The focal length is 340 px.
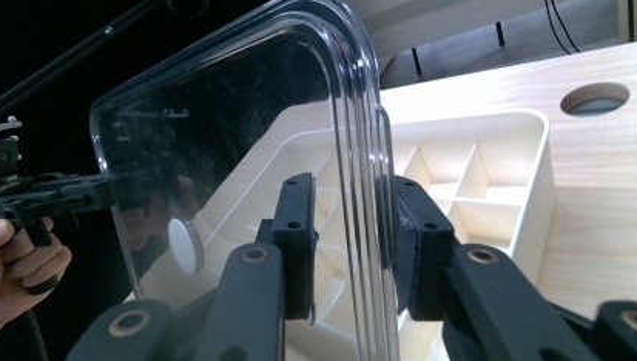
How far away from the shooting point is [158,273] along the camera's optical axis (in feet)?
0.903

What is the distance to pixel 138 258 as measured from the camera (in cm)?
28.7

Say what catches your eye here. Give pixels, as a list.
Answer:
- clear sheet [184, 246]

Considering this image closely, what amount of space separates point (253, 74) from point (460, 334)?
126mm

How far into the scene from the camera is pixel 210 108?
7.31 inches

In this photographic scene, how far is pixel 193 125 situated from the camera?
0.666 ft

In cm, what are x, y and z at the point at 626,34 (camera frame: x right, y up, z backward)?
(107.5, 50.9, -116.6)

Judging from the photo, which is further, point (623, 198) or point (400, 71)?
point (400, 71)

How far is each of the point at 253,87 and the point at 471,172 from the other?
0.676 feet

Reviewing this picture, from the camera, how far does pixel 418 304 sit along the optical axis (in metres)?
0.077

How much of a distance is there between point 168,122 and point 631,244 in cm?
31.4

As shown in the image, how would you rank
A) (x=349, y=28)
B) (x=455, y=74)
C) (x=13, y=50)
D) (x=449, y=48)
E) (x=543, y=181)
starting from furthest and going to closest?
(x=449, y=48)
(x=455, y=74)
(x=13, y=50)
(x=543, y=181)
(x=349, y=28)

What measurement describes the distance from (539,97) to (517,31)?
1554mm

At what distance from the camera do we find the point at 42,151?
1.055 m

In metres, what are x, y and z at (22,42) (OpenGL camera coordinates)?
(-0.908, 0.424, -1.025)

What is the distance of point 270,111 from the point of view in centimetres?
15.6

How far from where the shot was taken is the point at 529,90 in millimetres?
367

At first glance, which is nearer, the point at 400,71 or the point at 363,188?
the point at 363,188
